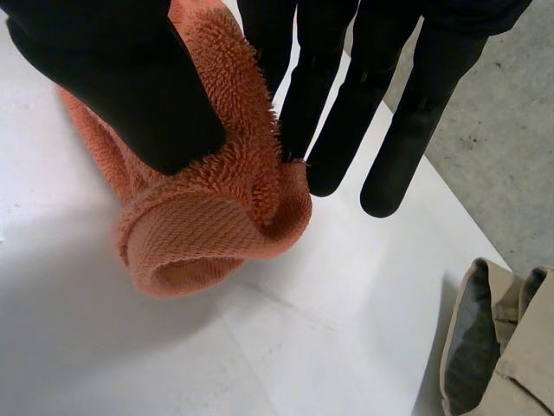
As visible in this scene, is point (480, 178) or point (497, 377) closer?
point (497, 377)

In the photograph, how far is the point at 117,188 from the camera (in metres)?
0.179

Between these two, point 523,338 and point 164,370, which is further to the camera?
point 523,338

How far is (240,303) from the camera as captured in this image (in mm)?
200

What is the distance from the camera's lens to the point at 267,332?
0.201 meters

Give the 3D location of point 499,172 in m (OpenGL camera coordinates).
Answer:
(0.370, 0.054, -0.554)

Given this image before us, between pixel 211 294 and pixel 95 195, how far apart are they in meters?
0.083

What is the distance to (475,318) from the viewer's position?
0.976 feet

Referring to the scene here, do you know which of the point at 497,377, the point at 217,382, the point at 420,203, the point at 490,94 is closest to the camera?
the point at 217,382

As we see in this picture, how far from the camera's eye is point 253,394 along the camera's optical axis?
0.176 m

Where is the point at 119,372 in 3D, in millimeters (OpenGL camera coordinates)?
(-67, -72, -147)

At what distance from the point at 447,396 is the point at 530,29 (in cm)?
53.4

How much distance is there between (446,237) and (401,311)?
0.682ft

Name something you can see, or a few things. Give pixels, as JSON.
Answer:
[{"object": "towel", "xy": [209, 217]}]

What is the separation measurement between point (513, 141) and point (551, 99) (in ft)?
0.239

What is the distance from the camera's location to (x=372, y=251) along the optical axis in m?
0.316

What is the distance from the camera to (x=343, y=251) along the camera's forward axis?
0.288m

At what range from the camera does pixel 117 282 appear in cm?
16.6
